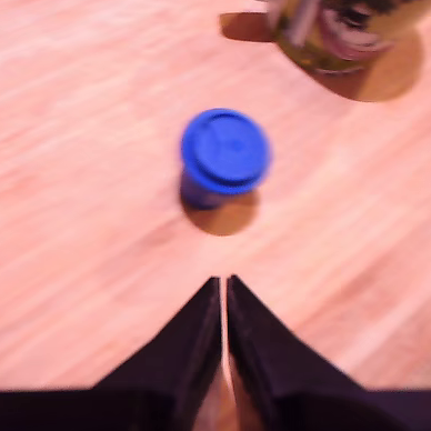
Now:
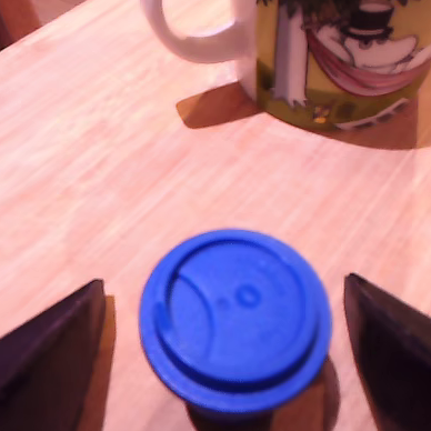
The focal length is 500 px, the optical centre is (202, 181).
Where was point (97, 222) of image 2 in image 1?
[150, 78]
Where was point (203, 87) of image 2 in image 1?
[241, 9]
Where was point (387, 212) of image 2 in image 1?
[321, 132]
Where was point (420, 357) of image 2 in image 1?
on the gripper
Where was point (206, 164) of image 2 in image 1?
[226, 65]
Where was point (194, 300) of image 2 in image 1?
[211, 138]
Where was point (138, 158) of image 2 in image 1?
[185, 44]
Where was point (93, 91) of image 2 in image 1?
out of view
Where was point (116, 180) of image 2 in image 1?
[167, 55]
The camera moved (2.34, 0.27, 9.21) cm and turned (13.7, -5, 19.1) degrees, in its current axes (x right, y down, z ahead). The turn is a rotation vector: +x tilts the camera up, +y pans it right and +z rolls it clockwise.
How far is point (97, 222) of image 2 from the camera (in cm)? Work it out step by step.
Match in image 1: (150, 78)
Lens distortion: small
Without the rotation = (150, 78) rotated by (-13.7, 5, -19.1) degrees = (183, 212)
Parallax in x = 183 - 97 = 86 px
Pixels from centre = 183 - 202 = -19 px
Depth = (focal length * move right - pixels from centre * move ahead) / parallax = (500 * 2.34 - (-19) * 9.21) / 86 = (1170 - (-174.99)) / 86 = 1344.99 / 86 = 15.6 cm
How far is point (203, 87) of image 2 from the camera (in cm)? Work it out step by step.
Match in image 1: (241, 9)
Lens distortion: small
Without the rotation = (241, 9) rotated by (-13.7, 5, -19.1) degrees = (245, 122)
Parallax in x = 245 - 203 = 42 px
Pixels from centre = 245 - 202 = 43 px
Depth = (focal length * move right - pixels from centre * move ahead) / parallax = (500 * 2.34 - 43 * 9.21) / 42 = (1170 - 396.03) / 42 = 773.97 / 42 = 18.4 cm
